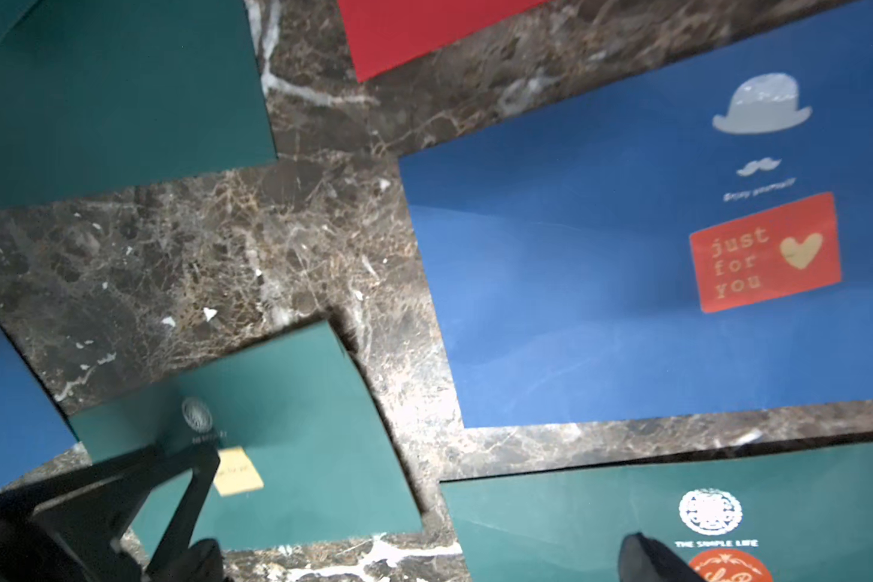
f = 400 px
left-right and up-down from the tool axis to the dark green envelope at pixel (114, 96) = left: 13.6cm, up: 9.3cm
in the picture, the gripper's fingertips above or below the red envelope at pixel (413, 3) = below
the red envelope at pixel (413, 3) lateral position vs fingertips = left: 0.4cm
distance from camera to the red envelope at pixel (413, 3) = 13.2cm
